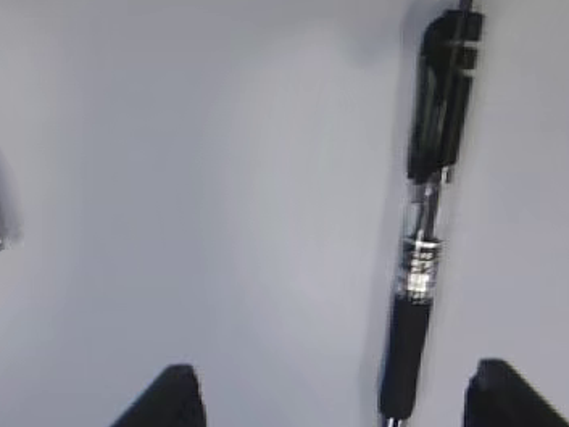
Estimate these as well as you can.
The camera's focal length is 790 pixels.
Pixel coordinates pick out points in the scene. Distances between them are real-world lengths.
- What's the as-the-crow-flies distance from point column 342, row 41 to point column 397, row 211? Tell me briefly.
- It comes to 5.3 centimetres.
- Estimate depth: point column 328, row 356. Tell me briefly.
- 24.9 centimetres or so.
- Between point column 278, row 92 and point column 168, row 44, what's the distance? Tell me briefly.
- I'd say 3.4 centimetres.
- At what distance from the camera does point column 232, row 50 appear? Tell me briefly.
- Maybe 22.7 centimetres.
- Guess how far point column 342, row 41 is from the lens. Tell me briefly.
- Roughly 22.6 centimetres.
